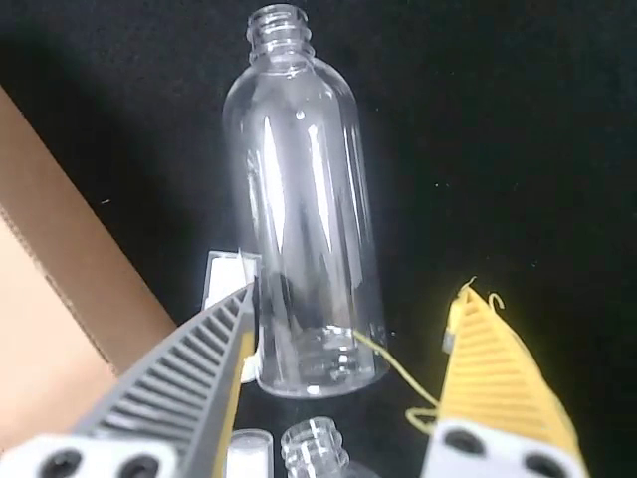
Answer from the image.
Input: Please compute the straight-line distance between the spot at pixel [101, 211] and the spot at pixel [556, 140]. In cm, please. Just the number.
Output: 17.1
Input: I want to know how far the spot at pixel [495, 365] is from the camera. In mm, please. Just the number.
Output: 98
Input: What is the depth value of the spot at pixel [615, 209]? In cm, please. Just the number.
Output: 15.4
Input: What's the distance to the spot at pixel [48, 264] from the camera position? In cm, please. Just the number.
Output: 13.0
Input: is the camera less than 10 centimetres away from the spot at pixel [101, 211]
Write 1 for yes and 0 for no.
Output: 0
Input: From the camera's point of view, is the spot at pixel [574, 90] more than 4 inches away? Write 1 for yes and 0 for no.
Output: 1
